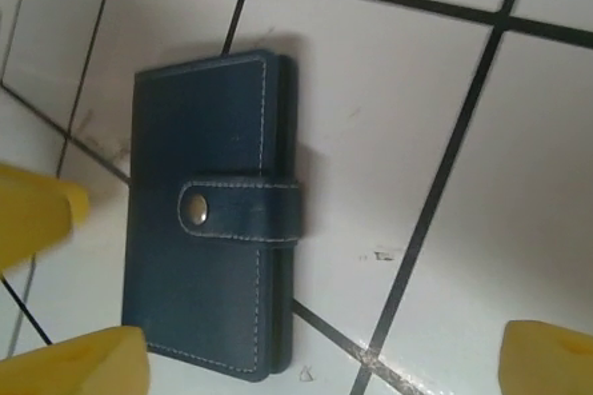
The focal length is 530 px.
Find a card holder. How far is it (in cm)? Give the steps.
Pixel: (215, 190)
Edge pixels: (206, 368), (222, 57)
Apparent size = √((222 - 206)² + (368 - 57)²) = 311 px
Physical size ≈ 10.4 cm
Depth = focal length × physical size / apparent size = 530 × 10.4 / 311 = 17.7 cm
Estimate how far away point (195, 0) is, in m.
0.215
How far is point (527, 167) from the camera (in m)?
0.128
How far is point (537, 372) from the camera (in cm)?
7.8
